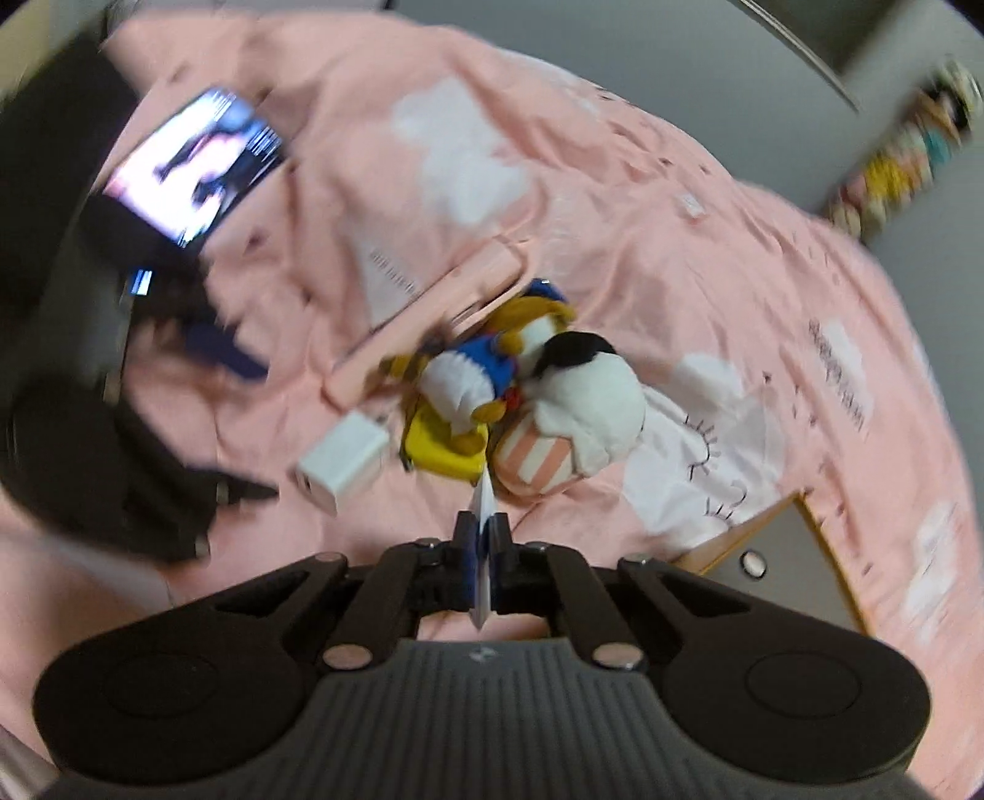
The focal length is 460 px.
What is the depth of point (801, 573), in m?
0.23
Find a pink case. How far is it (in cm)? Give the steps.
Location: (497, 273)
Edge pixels: (332, 401), (530, 247)
Size in pixels = sqrt((530 - 332)**2 + (401 - 247)**2) = 251 px
Real size ~ 17.4 cm
Depth = focal length * real size / size in pixels = 460 * 17.4 / 251 = 31.9 cm
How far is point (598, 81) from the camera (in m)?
1.15
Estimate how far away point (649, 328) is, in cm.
35.6
